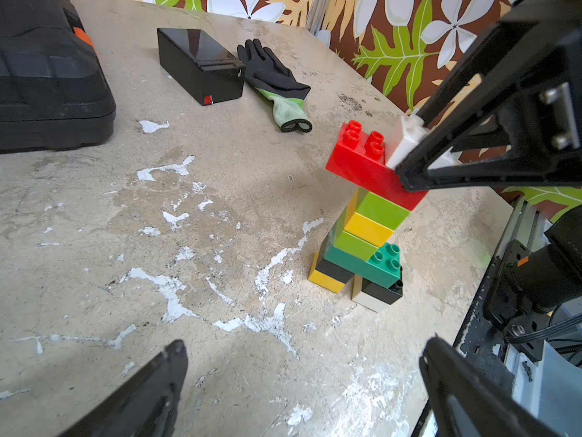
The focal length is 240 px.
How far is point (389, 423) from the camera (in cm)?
19.3
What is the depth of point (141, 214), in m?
0.217
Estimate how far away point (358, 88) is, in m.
0.592
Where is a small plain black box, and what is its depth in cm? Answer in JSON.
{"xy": [202, 66], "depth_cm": 30.7}
